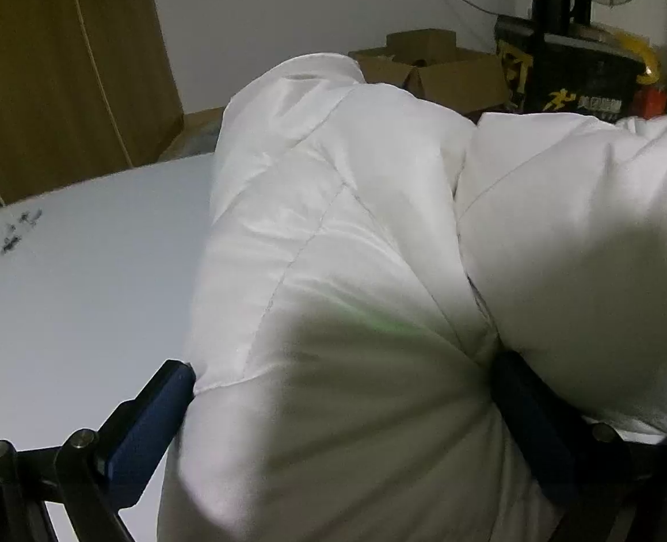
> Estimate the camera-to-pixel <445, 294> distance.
0.108 m
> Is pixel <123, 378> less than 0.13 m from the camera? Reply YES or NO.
NO
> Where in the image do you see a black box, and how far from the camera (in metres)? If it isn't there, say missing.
<567, 67>, 0.903 m
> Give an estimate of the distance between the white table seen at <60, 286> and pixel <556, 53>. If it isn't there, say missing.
1.420 m
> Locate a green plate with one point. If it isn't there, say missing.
missing
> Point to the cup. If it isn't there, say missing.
missing
